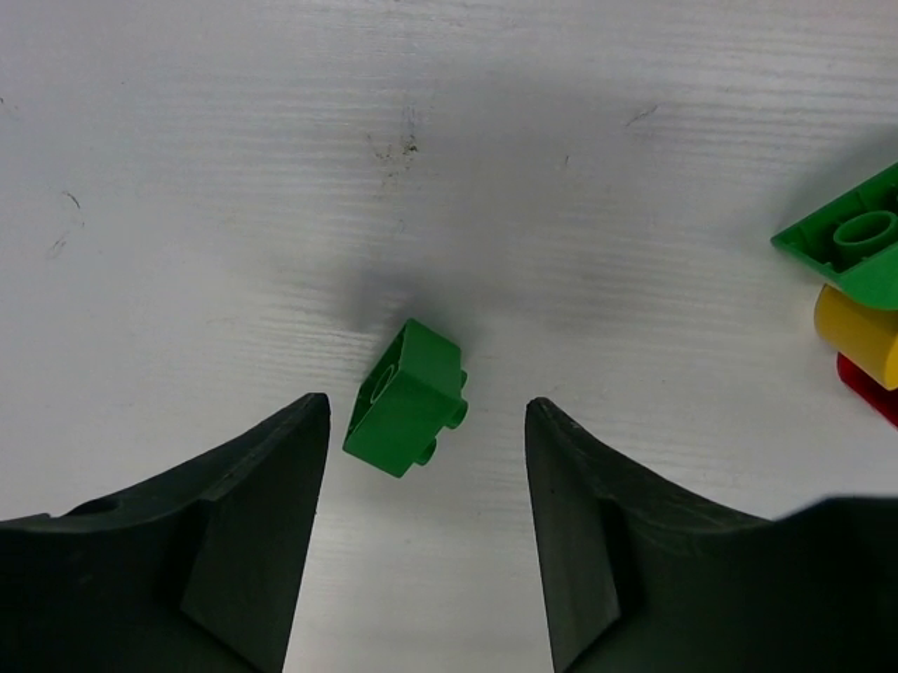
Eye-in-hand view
<question>Do you disagree or agree: the gripper isn't to the left of the rounded yellow brick @ x=862, y=332 in the wrist camera image.
Options: disagree | agree</question>
<answer>disagree</answer>
<question>Turn the photo upside down with a half-turn. Is the rounded yellow brick @ x=862, y=332 then to the right or left of the small green lego @ x=410, y=396?
Options: right | left</question>
<answer>left</answer>
